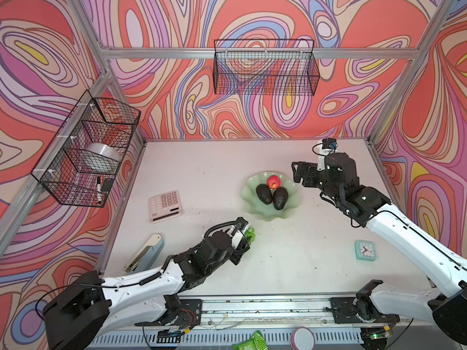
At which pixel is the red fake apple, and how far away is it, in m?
(274, 182), 0.983 m
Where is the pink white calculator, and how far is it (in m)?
(169, 205), 0.969 m
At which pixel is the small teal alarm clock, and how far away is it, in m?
(365, 250), 0.857 m
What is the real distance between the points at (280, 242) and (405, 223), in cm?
49.0
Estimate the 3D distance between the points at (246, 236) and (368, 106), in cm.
84.7
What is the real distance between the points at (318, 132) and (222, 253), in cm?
86.6
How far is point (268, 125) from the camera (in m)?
1.23
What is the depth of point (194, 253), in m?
0.66
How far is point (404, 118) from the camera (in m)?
1.05
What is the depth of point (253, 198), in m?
1.01
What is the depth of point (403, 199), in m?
1.04
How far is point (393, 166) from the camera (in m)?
1.12
